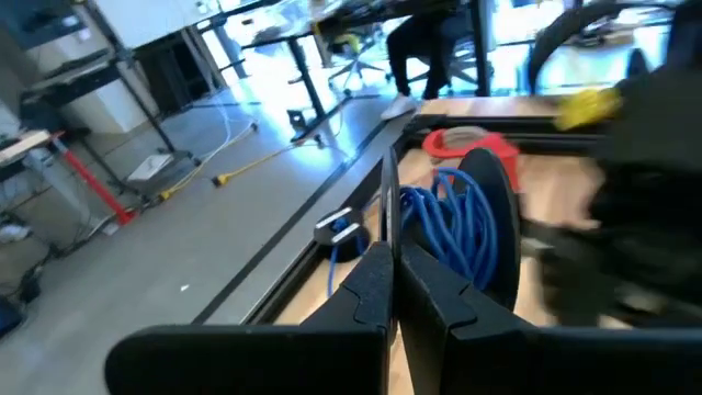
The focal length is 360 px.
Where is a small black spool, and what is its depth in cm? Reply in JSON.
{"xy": [327, 237], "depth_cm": 44.2}
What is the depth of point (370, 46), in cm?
348.9
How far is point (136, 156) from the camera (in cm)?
363.9
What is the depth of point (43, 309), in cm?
214.1
